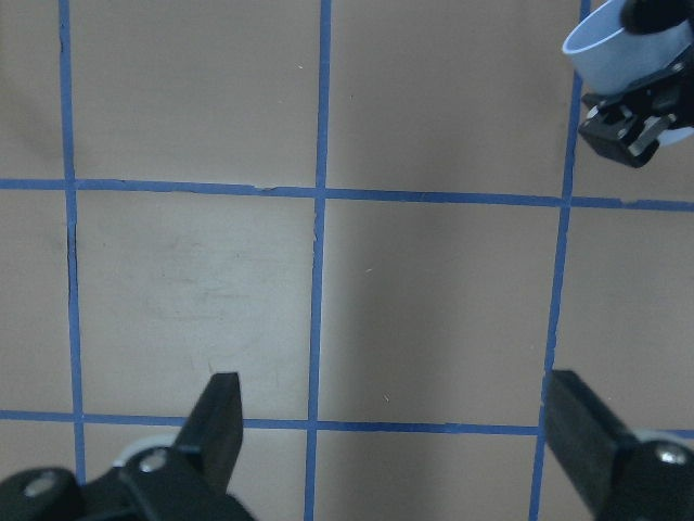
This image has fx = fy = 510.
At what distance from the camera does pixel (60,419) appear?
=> Approximately 0.513 m
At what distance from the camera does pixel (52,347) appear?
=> Approximately 0.502 m
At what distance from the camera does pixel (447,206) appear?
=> Approximately 0.487 m
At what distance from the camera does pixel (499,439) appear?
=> Approximately 0.521 m
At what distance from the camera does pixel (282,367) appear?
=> Approximately 0.508 m
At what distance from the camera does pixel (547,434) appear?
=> Approximately 0.143 m
